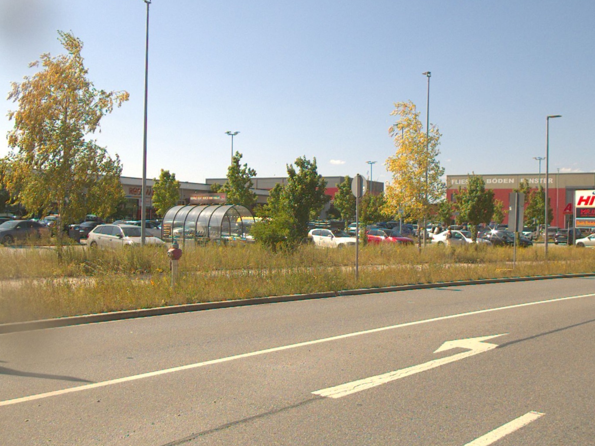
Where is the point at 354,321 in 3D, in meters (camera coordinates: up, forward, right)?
(-1.44, 10.83, 0.88)

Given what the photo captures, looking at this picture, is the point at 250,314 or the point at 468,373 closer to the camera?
the point at 468,373

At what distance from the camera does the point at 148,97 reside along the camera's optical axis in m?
29.1

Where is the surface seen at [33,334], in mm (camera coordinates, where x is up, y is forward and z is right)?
(-1430, 9317, -3542)

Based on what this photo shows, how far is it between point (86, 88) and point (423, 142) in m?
17.6

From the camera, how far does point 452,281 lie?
64.7ft

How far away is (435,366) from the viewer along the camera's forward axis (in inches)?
293

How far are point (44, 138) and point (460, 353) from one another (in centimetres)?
1412

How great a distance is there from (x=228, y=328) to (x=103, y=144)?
11167 mm

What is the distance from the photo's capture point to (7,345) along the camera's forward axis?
332 inches

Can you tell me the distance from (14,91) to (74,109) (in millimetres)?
1573

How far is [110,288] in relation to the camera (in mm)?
12586

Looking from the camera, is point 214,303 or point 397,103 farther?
point 397,103

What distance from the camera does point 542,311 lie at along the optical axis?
12.5 m

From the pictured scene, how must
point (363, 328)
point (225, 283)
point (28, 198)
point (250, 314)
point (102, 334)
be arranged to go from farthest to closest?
point (28, 198), point (225, 283), point (250, 314), point (363, 328), point (102, 334)

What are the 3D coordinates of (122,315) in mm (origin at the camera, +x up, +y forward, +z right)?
(-1411, 11158, -2797)

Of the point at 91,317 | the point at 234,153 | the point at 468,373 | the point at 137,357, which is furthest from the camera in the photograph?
the point at 234,153

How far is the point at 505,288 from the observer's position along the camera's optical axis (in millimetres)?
17336

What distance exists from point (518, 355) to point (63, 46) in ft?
51.3

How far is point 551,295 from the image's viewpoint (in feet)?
51.3

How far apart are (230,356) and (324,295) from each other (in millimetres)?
7535

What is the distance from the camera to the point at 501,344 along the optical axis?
8.93 m

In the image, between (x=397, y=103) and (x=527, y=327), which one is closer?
(x=527, y=327)
